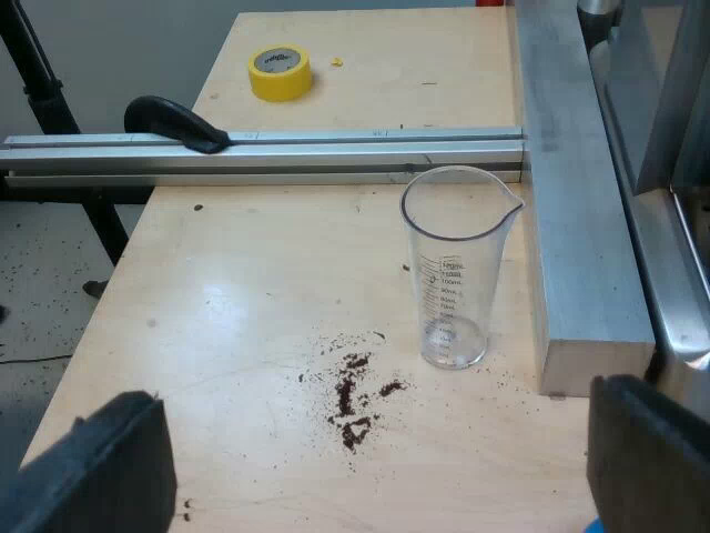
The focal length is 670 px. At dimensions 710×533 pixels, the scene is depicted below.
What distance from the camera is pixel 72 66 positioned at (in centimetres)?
122.0

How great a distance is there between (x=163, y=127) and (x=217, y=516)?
0.313 m

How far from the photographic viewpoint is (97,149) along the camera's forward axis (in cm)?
53.2

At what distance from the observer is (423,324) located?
0.371 metres

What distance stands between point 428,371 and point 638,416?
0.961ft

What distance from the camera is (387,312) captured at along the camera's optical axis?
423 millimetres

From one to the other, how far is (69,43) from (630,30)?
1.055 m

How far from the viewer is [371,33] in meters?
0.660

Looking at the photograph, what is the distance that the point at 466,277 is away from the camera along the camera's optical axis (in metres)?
0.324

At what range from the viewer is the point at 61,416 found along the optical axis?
0.389m

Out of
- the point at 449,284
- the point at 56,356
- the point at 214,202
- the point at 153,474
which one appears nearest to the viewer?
the point at 153,474

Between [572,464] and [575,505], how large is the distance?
0.022 metres

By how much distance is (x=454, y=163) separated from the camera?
490mm

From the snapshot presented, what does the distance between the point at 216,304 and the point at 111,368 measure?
74 mm

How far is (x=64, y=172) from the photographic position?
0.540 metres

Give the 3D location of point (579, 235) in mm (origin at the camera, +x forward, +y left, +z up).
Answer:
(384, -123, 27)

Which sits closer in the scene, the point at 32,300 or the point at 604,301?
the point at 604,301

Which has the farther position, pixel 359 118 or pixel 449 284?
pixel 359 118

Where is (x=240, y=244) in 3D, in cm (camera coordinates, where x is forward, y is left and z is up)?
(47.7, 8.8, 2.7)

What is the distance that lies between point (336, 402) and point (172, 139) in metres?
0.271

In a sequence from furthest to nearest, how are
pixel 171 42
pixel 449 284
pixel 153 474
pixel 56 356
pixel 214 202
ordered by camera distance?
pixel 56 356
pixel 171 42
pixel 214 202
pixel 449 284
pixel 153 474

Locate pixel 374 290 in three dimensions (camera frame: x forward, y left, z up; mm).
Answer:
(436, -7, -5)

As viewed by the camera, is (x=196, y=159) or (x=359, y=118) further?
(x=359, y=118)
